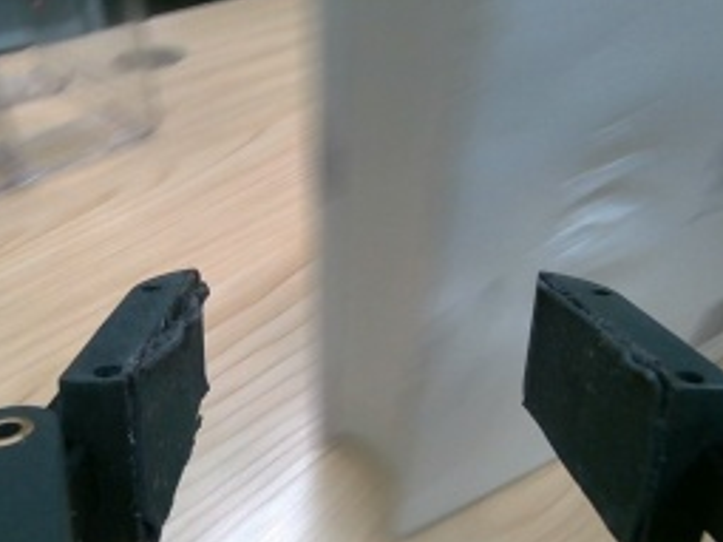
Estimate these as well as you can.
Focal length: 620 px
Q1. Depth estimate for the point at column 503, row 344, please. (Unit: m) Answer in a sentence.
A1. As far as I can tell, the point at column 503, row 344 is 0.141 m from the camera.

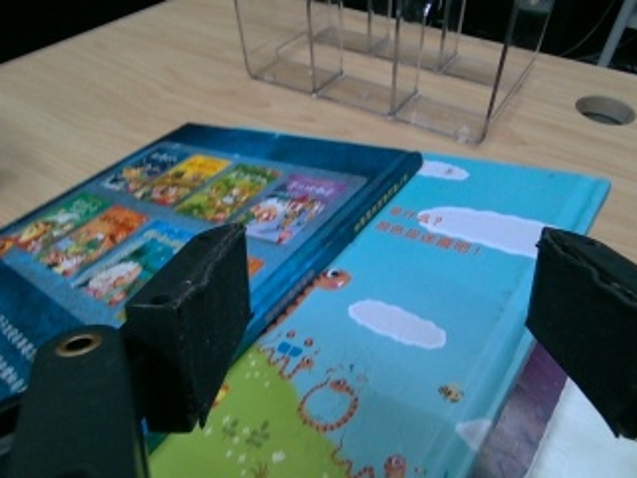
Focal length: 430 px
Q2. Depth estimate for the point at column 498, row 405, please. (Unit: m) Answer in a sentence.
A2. As far as I can tell, the point at column 498, row 405 is 0.123 m from the camera.

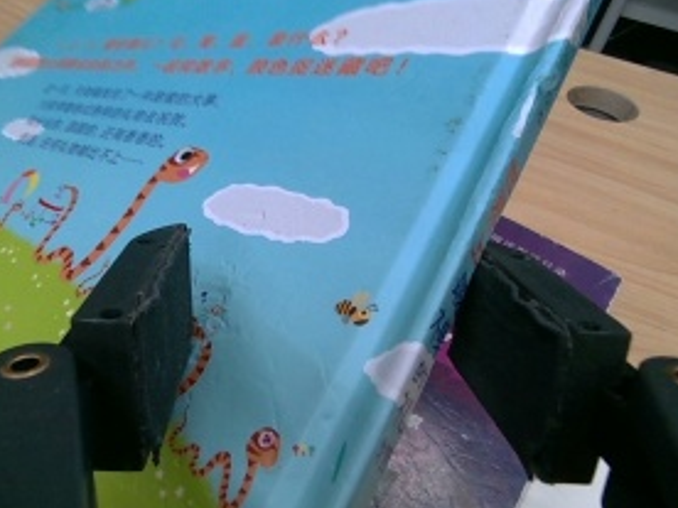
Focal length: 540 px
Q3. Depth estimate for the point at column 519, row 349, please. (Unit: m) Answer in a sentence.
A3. As far as I can tell, the point at column 519, row 349 is 0.080 m from the camera.

